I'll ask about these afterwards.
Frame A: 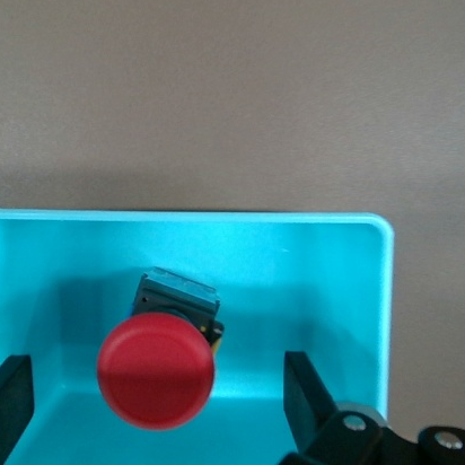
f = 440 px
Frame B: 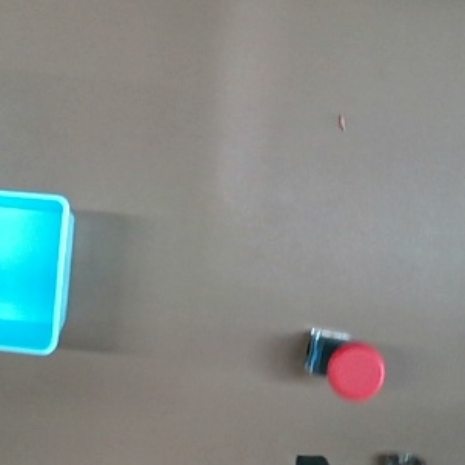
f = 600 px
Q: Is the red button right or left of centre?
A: right
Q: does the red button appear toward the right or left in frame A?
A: left
